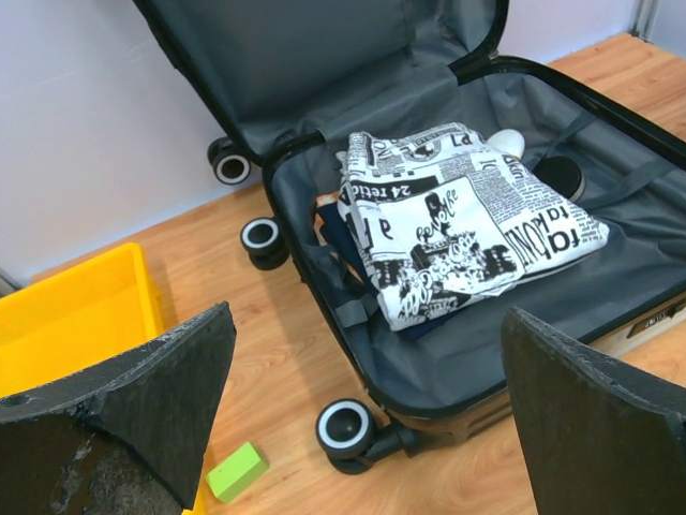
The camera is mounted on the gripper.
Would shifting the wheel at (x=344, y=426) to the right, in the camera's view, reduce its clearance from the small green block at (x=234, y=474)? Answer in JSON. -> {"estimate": "no"}
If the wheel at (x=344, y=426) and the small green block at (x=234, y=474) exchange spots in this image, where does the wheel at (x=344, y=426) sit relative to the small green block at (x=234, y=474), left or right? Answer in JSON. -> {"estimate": "left"}
